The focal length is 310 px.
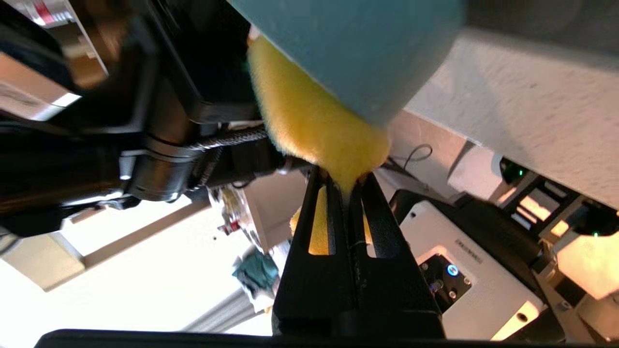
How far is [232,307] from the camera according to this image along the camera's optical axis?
3.96 metres

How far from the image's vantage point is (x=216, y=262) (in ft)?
12.46

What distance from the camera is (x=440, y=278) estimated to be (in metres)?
0.49

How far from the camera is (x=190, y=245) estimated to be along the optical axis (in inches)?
144.61

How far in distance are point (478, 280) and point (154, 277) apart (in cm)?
381.4

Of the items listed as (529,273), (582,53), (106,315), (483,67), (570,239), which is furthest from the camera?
(106,315)

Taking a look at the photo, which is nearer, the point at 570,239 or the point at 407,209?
the point at 407,209

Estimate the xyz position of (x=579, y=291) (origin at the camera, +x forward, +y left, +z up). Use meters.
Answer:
(0.973, -0.842, -0.359)

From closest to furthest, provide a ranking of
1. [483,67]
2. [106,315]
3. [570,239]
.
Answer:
[483,67] < [570,239] < [106,315]

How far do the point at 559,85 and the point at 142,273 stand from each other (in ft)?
13.10

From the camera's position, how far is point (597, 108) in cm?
22.4

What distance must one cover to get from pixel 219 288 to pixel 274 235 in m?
2.48

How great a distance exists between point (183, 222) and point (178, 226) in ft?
0.23

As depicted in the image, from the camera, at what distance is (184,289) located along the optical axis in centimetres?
363.9

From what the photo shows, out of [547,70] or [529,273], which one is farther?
[529,273]

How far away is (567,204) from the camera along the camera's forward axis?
2.616 ft

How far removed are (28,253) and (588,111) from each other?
166.73 inches

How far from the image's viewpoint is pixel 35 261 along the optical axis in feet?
10.40

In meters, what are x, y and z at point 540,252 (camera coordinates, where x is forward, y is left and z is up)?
(0.486, -0.360, -0.118)

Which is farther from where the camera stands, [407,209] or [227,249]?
[227,249]

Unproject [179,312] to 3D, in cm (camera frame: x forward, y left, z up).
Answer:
(364.2, 151.7, -158.5)

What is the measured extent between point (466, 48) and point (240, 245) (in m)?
3.87

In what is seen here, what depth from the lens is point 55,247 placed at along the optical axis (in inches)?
127.61
